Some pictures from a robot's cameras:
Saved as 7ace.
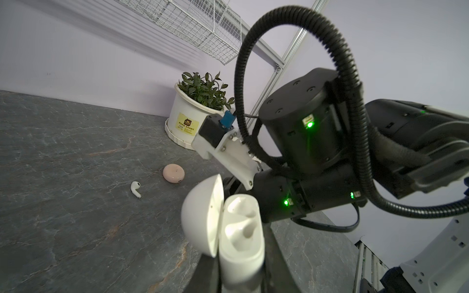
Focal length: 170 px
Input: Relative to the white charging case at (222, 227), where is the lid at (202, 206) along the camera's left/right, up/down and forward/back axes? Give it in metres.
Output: left: 0.008, up: 0.008, forward: 0.001
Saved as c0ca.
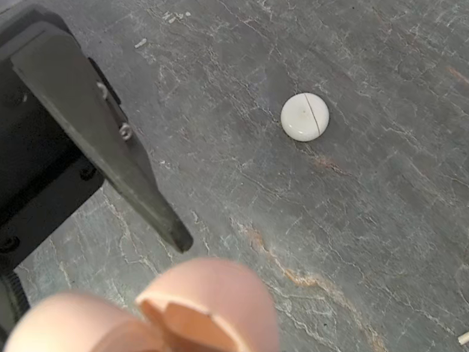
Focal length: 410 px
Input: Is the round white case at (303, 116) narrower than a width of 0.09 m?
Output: yes
